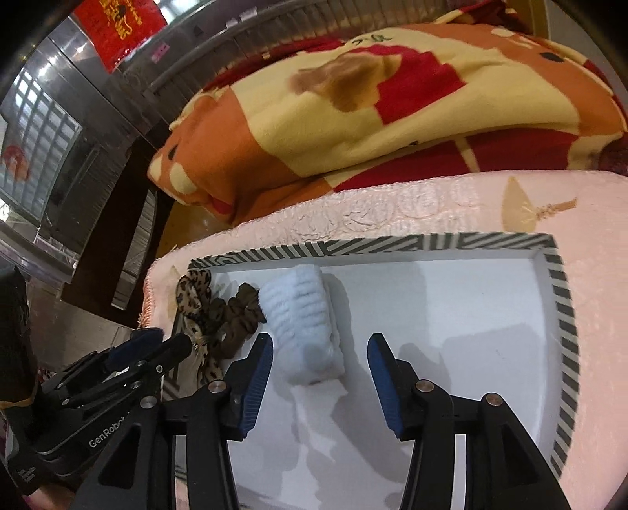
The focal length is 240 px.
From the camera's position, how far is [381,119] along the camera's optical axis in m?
0.158

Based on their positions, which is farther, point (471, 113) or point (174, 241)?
point (174, 241)

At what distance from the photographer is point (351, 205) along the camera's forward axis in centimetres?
18.8

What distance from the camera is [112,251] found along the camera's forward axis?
0.313m

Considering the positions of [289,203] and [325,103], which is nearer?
[325,103]

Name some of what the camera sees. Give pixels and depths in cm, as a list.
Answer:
- pale blue fluffy scrunchie (302, 314): 15.6 cm
- striped-rim tray (432, 243): 15.3 cm

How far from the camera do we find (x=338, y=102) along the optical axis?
149 mm

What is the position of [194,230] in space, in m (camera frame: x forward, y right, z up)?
(0.324, -0.181, 0.071)

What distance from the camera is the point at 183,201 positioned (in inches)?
8.55

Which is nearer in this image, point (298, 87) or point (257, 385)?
point (257, 385)

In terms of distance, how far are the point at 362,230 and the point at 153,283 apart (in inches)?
10.76

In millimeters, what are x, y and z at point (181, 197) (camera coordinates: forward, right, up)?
(211, -140, 82)

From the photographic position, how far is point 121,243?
1.105 feet

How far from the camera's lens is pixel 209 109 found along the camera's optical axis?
0.217 metres

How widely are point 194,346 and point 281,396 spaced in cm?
10.1

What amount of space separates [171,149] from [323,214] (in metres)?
0.187

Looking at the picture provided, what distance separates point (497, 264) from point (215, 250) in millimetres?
263

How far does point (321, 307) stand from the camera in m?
0.157
